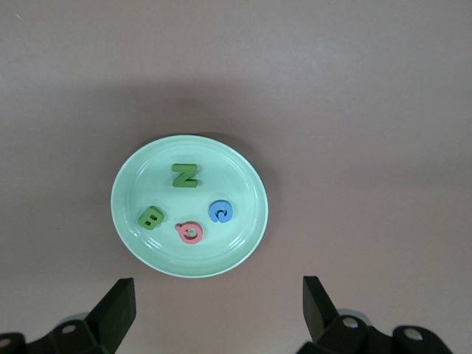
**Question:** Checking: how far is the pale green plate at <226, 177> from my camera right now? Report lengths in centimetres. Reply in plain English.
**Answer:** The pale green plate appears at a camera distance of 37.0 cm.

**Question:** How much further along its pointing direction must the tool tip go to reach the level of the small green letter at <182, 181>? Report lengths in centimetres. Reply in plain English.
**Answer:** Along the gripper's pointing direction, the small green letter at <182, 181> lies ahead of the fingertips by 20.7 cm.

**Question:** If I want the fingers aimed exactly at the small green letter at <182, 181>, how do I shift them without going forward? Report lengths in centimetres. Reply in plain English.
**Answer:** To center the small green letter at <182, 181> on the tool axis, the gripper moves 5.8 cm left and 3.2 cm up.

**Question:** Identify whether the end effector should move up or down in the wrist image to point at the pale green plate. Reply in plain English.
**Answer:** Judging by the wrist camera, the tool tip reaches alignment with the pale green plate by moving up.

